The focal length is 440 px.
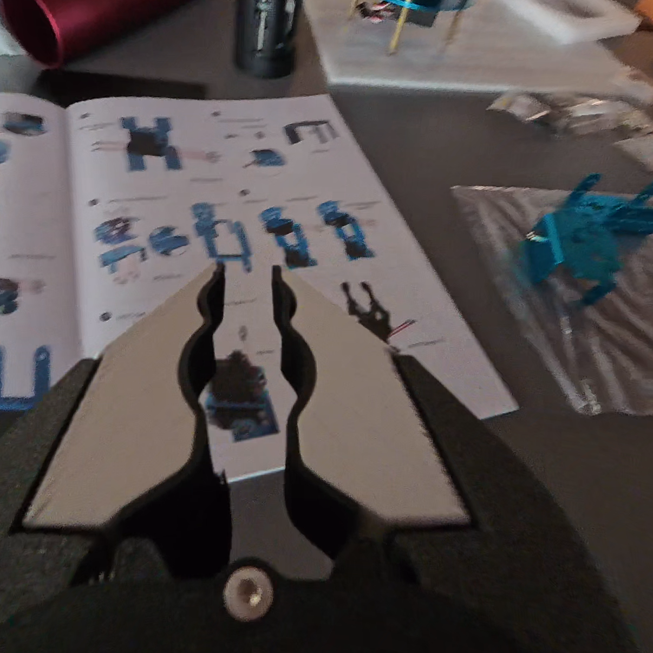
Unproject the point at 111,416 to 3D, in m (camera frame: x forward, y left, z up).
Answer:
(0.075, 0.040, -0.016)

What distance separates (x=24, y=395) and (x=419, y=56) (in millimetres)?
440

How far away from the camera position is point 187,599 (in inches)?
1.96

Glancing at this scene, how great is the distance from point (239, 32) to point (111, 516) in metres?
0.40

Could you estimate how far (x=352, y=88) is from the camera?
0.38 meters

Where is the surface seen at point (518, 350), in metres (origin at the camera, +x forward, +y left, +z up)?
(0.267, -0.103, -0.012)

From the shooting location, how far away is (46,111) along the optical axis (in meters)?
0.27

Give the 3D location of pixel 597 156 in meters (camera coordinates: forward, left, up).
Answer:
(0.395, -0.213, 0.140)

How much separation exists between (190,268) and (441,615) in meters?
0.22

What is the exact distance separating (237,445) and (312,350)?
117 mm

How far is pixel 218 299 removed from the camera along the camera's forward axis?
0.12 meters

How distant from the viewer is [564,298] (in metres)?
0.30

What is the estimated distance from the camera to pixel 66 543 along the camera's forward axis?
56 mm

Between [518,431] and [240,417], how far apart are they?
0.14m

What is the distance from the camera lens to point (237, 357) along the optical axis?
0.22m

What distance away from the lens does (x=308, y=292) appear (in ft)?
0.39

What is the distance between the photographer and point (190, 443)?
72 millimetres
